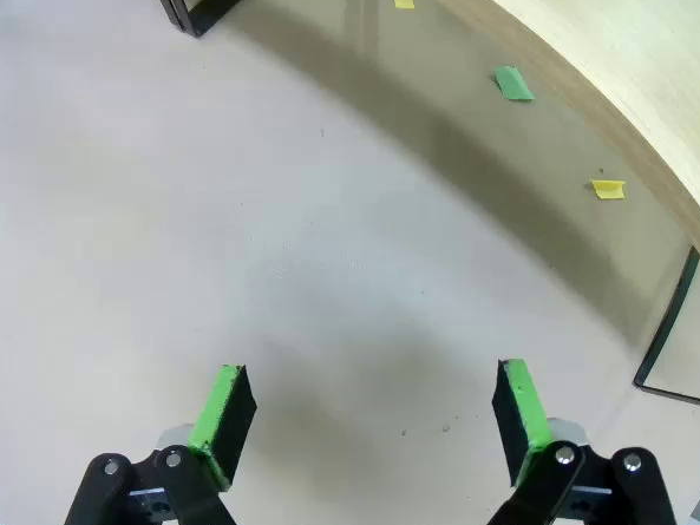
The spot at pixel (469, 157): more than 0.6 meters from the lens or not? No
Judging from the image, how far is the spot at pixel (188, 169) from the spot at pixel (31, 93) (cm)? 15.4 centimeters
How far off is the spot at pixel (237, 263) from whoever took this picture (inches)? 9.4 inches
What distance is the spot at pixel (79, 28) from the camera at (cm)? 23.7 centimeters
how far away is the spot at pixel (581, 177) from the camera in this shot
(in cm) 26.0 centimeters
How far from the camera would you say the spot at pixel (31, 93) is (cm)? 23.1 centimeters
